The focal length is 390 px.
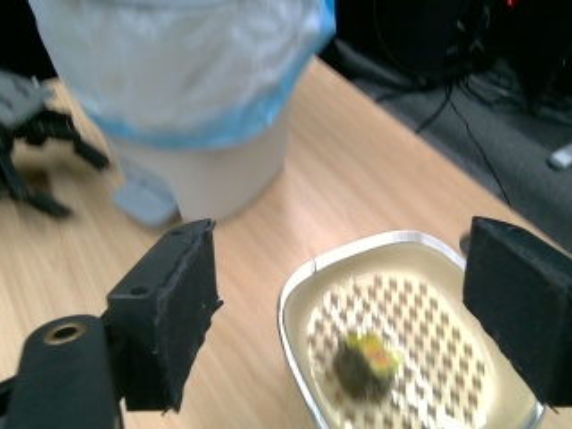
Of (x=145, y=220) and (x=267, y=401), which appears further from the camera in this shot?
(x=145, y=220)

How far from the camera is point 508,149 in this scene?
1.574m

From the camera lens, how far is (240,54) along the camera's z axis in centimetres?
27.4

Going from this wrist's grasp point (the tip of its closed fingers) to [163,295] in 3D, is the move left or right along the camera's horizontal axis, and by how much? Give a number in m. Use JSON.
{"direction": "left", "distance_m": 0.036}

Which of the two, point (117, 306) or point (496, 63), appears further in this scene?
point (496, 63)

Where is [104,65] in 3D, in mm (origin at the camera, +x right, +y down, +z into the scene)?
(-128, -106, 281)

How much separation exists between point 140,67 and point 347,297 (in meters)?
0.212

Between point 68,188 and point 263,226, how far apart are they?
0.748 feet

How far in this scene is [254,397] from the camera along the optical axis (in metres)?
0.326

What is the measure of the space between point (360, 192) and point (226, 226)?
0.557 ft

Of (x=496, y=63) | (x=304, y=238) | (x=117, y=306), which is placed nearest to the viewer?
(x=117, y=306)

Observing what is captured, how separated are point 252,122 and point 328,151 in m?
0.233

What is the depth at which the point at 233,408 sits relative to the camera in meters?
0.320

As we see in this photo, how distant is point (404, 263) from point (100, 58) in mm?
261

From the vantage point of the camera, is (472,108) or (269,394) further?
(472,108)

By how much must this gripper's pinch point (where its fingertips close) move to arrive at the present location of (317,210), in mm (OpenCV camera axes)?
(23, -12, 347)

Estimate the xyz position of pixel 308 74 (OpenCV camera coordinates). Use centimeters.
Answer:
(3.8, -23.1, 63.9)

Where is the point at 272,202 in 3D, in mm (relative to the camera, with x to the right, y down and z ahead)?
(-15, -14, 461)

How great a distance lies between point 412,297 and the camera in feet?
0.895

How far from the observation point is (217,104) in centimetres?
29.4

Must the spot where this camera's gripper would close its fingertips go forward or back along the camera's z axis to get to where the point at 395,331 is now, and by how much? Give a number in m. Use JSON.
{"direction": "forward", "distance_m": 0.146}

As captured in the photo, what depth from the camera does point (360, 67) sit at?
5.791 feet

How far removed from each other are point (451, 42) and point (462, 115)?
1.032ft

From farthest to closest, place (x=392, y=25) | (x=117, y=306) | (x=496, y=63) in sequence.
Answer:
(x=496, y=63)
(x=392, y=25)
(x=117, y=306)

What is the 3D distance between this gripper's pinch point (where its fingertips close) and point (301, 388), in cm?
13.0

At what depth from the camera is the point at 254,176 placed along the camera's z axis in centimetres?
42.4

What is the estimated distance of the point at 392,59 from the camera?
5.724 feet
